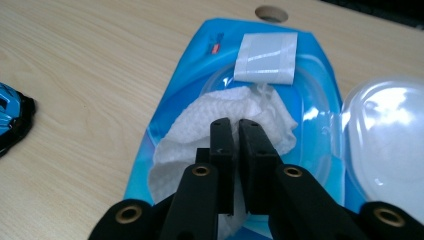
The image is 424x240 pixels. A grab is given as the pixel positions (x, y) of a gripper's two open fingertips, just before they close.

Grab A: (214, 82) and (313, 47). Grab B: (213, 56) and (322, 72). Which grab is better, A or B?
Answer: B

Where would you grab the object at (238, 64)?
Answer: [[222, 55], [310, 64]]

